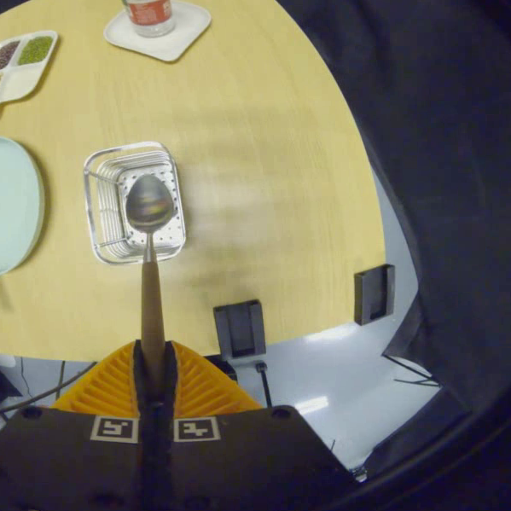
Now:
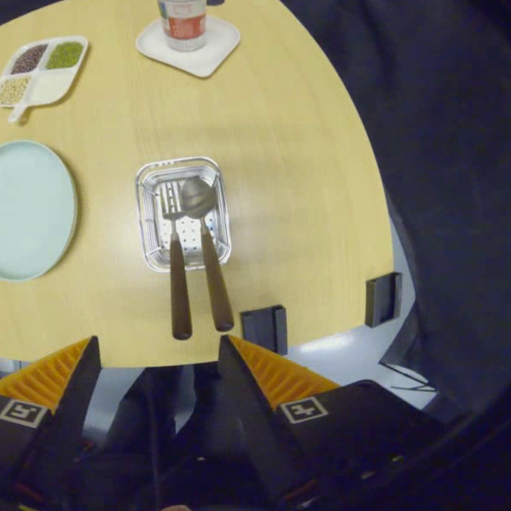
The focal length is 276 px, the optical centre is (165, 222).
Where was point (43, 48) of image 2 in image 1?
[16, 44]
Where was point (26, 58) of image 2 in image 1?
[0, 55]
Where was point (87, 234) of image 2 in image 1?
[56, 227]
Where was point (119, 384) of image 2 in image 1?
hidden
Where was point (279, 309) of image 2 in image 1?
[254, 304]
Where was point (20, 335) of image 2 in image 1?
[1, 329]
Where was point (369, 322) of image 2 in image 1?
[359, 319]
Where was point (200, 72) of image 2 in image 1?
[167, 57]
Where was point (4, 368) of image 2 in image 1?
[7, 364]
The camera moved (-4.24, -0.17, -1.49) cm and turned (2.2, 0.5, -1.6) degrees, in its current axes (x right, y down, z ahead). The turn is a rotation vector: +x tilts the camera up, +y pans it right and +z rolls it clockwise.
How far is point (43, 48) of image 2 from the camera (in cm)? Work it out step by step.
In image 1: (16, 44)
Lens distortion: too large to triangulate
Depth by eye ≈ 35.9 cm
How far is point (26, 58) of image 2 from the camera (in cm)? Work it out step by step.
In image 1: (0, 55)
Lens distortion: too large to triangulate
Depth by eye ≈ 36.0 cm
